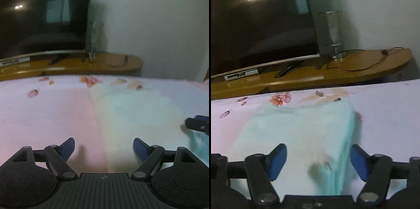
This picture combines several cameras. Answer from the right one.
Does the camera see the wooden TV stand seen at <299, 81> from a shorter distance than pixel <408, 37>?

Yes

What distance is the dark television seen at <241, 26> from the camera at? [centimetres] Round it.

The camera is 83 cm from the dark television seen at <241, 26>.

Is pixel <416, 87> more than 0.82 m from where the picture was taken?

No

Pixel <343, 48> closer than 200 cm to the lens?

Yes

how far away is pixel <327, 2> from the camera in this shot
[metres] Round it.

Its depth is about 0.90 m.

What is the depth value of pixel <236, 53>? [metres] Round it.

It's roughly 0.92 m from the lens.

